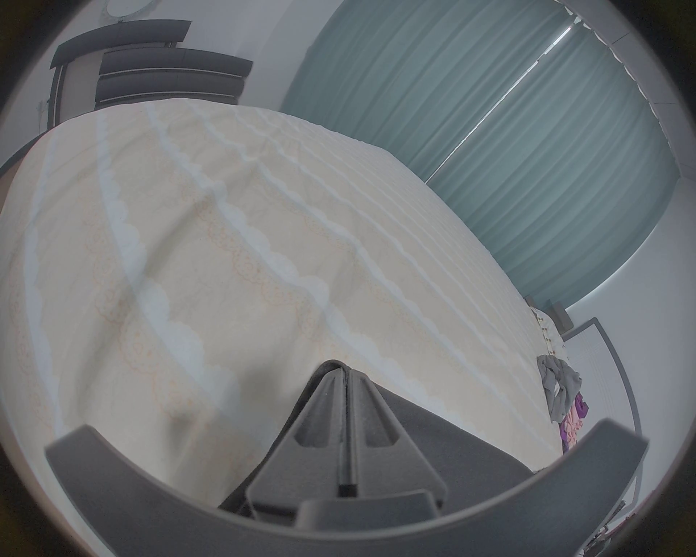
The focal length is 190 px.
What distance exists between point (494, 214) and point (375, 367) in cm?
156.1

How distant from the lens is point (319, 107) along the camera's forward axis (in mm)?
1309

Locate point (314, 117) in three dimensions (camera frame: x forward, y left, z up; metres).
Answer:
(1.369, 0.295, 1.457)

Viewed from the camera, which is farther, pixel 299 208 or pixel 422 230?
pixel 422 230

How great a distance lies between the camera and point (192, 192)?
112 mm

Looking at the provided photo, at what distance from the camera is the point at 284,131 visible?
29.7 centimetres

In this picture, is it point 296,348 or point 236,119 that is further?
point 236,119

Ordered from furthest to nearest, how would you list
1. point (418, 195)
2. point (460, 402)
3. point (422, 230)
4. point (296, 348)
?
point (418, 195) → point (422, 230) → point (460, 402) → point (296, 348)

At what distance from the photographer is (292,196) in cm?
18.0

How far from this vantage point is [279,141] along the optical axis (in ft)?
0.836

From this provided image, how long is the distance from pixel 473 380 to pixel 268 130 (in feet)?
1.579

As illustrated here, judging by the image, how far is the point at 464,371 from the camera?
0.566ft

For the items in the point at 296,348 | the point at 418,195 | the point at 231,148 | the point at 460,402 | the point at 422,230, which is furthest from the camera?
the point at 418,195

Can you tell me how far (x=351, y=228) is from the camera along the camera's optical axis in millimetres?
204

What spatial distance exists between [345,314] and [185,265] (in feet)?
0.352

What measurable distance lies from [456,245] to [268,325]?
535 mm

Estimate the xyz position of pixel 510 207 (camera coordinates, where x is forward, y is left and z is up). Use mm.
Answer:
(1047, -1185, 517)

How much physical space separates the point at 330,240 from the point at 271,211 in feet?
0.189

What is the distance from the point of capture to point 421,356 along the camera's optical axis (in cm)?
15.0

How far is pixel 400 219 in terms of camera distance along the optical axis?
320mm

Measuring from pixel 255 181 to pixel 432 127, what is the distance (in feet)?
4.930

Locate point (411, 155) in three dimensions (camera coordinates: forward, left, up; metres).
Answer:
(1.216, -0.478, 0.927)
